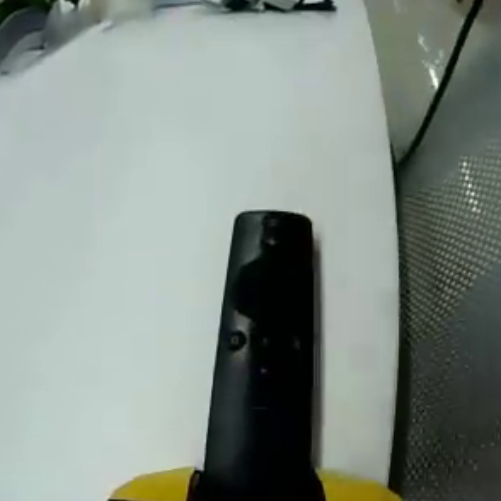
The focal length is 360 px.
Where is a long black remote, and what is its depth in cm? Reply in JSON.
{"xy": [253, 491], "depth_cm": 10.0}
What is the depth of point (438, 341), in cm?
14.8
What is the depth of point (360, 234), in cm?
17.7
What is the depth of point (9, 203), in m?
0.202
